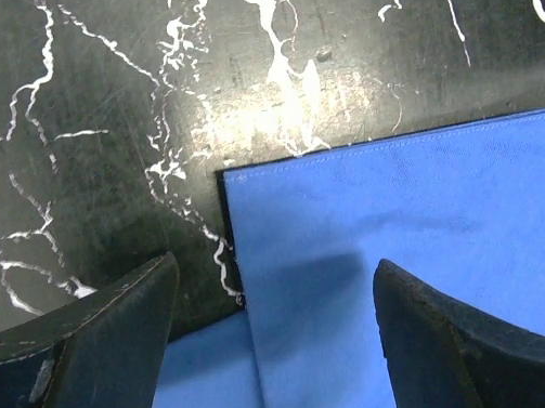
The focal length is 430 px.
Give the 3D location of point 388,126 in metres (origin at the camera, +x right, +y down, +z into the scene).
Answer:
(0.046, -0.031, 0.167)

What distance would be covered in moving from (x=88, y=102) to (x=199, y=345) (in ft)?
0.299

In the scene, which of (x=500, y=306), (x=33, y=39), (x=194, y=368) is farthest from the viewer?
(x=500, y=306)

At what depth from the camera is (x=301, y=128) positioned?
0.516ft

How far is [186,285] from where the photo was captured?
15.3 centimetres

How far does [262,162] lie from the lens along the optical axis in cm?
15.3

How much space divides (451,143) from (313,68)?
6.0 centimetres

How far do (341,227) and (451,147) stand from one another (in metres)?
0.054

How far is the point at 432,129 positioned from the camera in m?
0.173

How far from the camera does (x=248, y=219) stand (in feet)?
0.480

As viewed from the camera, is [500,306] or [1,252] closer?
[1,252]

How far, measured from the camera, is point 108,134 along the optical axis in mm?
139

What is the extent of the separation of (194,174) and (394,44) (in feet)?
0.298

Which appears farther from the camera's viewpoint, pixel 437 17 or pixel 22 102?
pixel 437 17

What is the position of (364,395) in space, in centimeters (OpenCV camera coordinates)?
(3.7, 7.7, 16.7)

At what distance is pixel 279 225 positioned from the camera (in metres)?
0.149

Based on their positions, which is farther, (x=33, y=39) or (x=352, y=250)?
(x=352, y=250)

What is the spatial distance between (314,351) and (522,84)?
0.470ft

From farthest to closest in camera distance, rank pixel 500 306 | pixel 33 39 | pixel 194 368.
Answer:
pixel 500 306 > pixel 194 368 > pixel 33 39

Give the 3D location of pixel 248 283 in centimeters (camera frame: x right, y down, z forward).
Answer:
(-0.8, 2.8, 14.8)

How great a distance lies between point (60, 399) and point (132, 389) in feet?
0.123

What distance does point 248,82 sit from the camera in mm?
149

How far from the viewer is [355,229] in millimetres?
156
